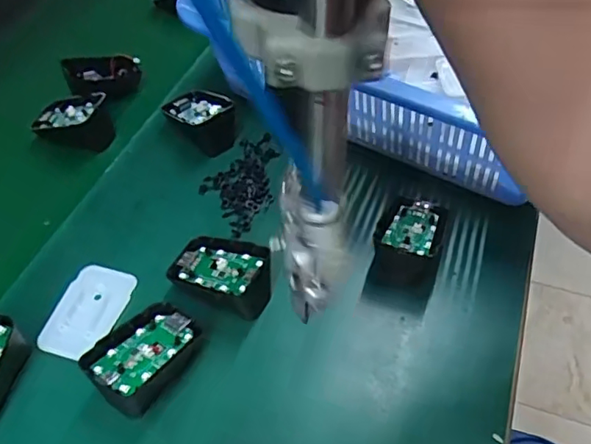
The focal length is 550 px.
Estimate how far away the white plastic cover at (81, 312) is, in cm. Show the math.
Endpoints: (114, 269), (59, 356)
True size ≈ 7.2 cm
Apparent size = sqrt((114 - 59)^2 + (356 - 269)^2) = 103 px
Depth = focal length * true size / apparent size = 550 * 7.2 / 103 = 38.4 cm
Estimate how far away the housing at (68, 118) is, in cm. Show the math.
Endpoints: (30, 127), (114, 127)
True size ≈ 7.9 cm
Apparent size = 114 - 30 = 84 px
Depth = focal length * true size / apparent size = 550 * 7.9 / 84 = 51.7 cm
